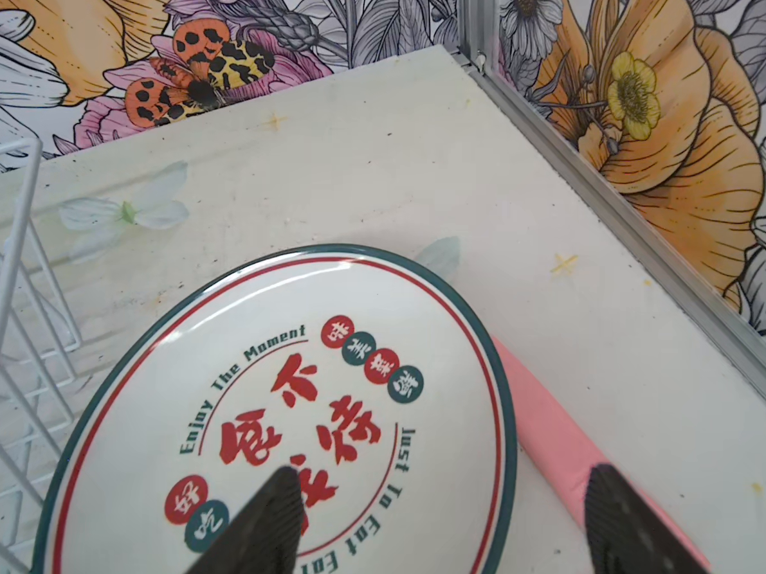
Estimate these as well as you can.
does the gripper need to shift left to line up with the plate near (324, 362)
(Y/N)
Y.
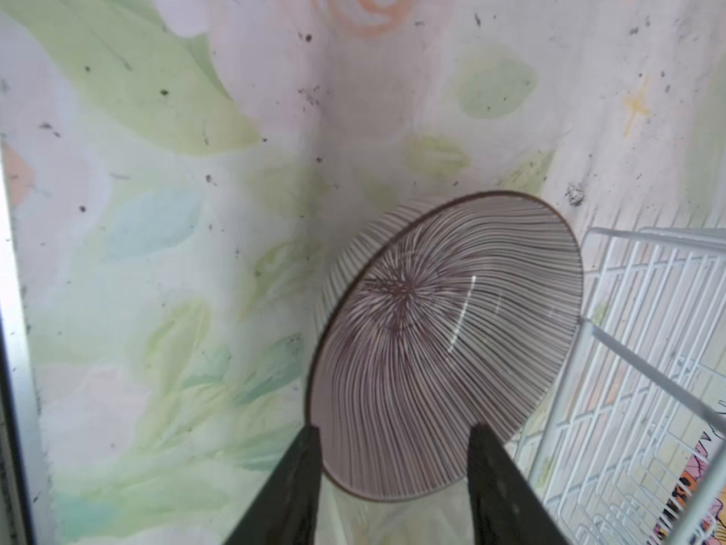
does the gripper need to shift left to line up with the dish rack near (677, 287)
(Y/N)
N.
